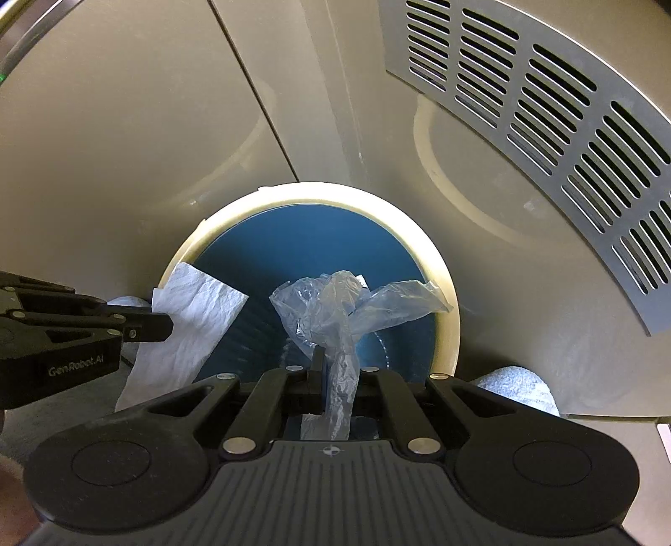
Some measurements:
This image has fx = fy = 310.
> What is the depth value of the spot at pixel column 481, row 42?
About 97 mm from the camera.
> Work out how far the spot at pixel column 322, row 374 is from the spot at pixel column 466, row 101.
150 mm
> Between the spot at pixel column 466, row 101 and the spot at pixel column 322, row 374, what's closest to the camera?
It's the spot at pixel column 322, row 374.
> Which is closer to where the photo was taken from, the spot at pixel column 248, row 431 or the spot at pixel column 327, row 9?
Pretty sure it's the spot at pixel column 248, row 431.
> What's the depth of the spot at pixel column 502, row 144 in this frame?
136 mm, roughly.
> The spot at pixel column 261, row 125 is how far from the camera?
247 mm, roughly.
